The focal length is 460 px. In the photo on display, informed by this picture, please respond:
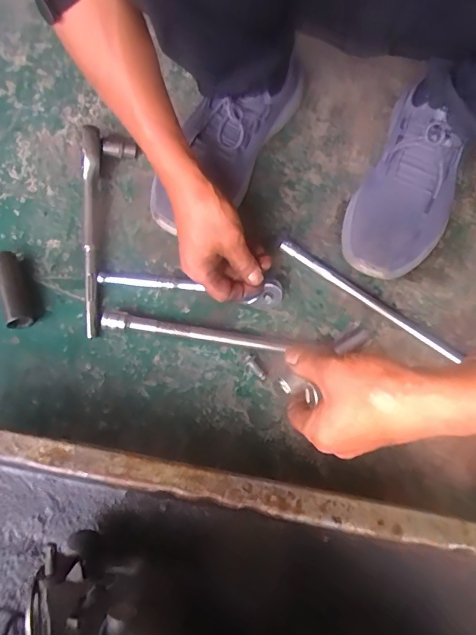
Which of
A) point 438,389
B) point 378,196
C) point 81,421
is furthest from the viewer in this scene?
point 378,196

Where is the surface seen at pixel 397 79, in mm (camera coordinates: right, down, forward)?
(196, -294, 592)

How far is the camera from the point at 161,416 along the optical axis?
457 mm

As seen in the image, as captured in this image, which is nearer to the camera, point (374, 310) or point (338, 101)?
point (374, 310)

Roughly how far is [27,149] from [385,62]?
17.79 inches

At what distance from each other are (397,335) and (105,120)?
430 millimetres

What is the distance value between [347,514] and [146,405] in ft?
0.715

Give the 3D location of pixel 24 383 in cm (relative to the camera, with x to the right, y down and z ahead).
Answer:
(-21.7, 6.7, 45.8)

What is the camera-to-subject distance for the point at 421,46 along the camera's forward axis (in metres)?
0.425

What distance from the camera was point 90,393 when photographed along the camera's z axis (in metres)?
0.459

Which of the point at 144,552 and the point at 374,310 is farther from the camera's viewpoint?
the point at 374,310

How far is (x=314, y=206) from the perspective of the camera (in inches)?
21.73

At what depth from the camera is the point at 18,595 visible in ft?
1.268

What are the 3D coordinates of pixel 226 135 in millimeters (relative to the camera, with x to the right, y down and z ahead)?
(-12, -187, 482)

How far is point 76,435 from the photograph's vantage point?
1.445ft

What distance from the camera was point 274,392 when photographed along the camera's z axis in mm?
472

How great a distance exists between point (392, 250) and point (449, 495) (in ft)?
0.816

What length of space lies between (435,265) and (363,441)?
30.0cm

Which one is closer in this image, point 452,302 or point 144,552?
point 144,552

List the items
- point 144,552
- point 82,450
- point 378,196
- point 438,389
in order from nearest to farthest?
point 438,389 < point 82,450 < point 144,552 < point 378,196

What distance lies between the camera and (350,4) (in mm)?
402

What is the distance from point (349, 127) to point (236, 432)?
1.296 feet

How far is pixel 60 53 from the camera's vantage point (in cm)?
59.8
